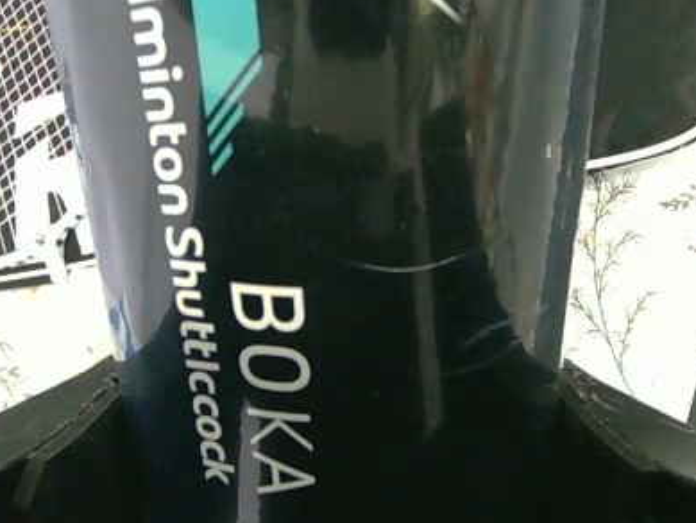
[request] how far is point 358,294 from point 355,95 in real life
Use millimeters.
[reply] They're about 19 mm apart.
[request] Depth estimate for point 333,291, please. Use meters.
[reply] Close to 0.068 m.
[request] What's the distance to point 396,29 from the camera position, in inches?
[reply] 2.4 in, roughly.
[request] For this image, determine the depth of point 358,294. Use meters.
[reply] Maybe 0.068 m.
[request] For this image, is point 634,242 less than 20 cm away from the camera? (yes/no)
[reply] no
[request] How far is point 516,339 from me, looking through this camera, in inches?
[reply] Roughly 3.0 in from the viewpoint.
